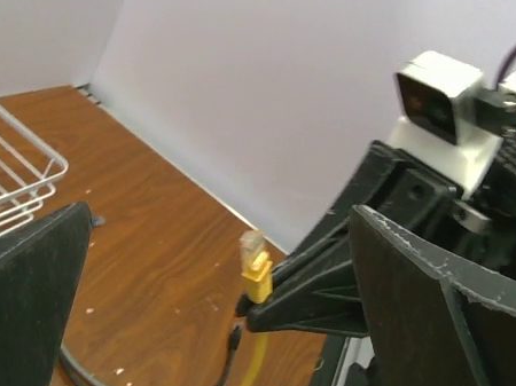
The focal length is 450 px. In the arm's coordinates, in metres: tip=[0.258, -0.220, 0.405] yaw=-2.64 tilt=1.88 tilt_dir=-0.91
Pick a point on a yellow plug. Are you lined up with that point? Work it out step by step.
Yellow plug: pixel (256, 262)
Where the gripper would land if lowered straight down: below the picture
Gap right in the picture ≈ 0.042 m
Gap up in the picture ≈ 0.044 m
Picture right, in the arm's axes = (cos(yaw), sin(yaw)) = (cos(-2.64), sin(-2.64)) = (-0.877, -0.481)
Picture up, in the arm's axes = (-sin(yaw), cos(yaw)) = (0.481, -0.877)
Move = gap right * picture right + gap up * picture up = 0.042 * (-0.877, -0.481) + 0.044 * (0.481, -0.877) = (-0.016, -0.059) m
Goal = tip + move = (0.258, -0.220) + (-0.016, -0.059) = (0.242, -0.279) m
Distance to move = sqrt((-0.016)^2 + (-0.059)^2) = 0.061 m
Lined up (within 0.02 m)? 0.061 >= 0.02, so no
